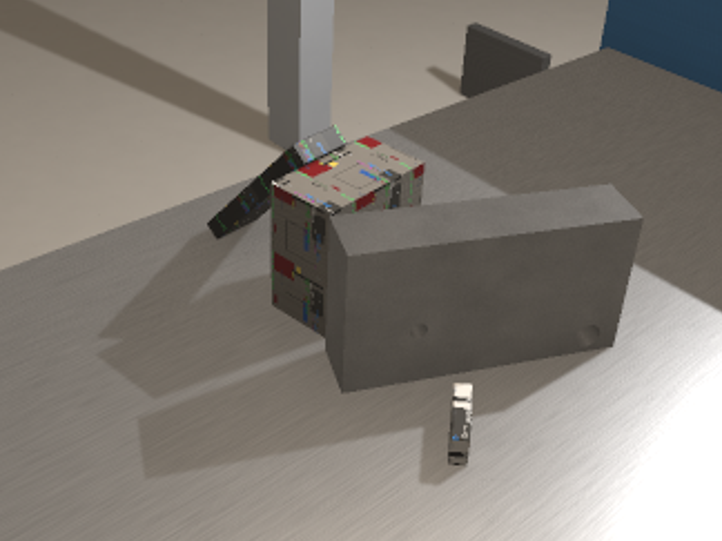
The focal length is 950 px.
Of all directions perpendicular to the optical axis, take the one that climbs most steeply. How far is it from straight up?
36°
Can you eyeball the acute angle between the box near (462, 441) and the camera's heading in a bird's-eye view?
5°
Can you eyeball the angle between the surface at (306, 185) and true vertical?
89°
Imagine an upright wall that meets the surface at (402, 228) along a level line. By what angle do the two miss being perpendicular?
0°
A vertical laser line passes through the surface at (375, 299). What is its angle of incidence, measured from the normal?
90°
